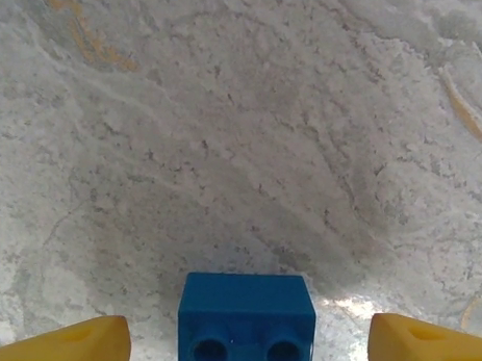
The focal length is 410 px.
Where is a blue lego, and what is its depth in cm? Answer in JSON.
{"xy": [246, 307], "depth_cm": 9.5}
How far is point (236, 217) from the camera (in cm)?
10.7
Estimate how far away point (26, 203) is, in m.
0.105
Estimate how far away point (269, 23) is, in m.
0.096
